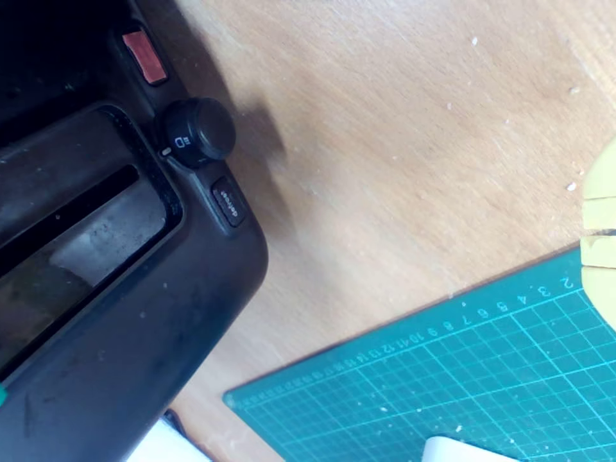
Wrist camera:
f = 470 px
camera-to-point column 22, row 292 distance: 19.1 cm
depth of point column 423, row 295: 33.8 cm
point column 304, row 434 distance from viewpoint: 50.0 cm
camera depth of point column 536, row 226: 27.6 cm
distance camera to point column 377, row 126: 28.5 cm
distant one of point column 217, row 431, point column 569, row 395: point column 217, row 431
